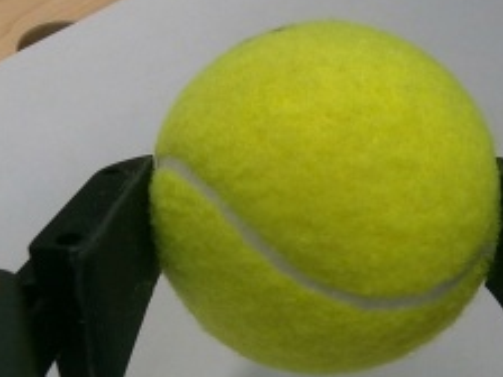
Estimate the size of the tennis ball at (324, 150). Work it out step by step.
Actual span ≈ 6.7 cm
Opposite edges: (324, 21), (324, 373)
Apparent span = 373 - 21 = 352 px
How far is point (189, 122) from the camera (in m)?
0.09
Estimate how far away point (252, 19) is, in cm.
30.7
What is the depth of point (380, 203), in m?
0.08
